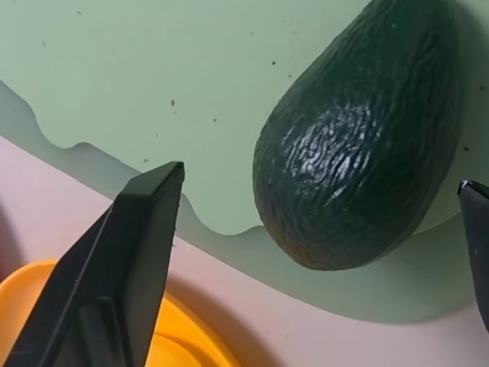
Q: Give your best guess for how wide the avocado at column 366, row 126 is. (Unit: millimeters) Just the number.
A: 51
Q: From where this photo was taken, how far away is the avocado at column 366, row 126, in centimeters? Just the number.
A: 12.4
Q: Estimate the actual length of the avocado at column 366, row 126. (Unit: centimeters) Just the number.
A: 7.7
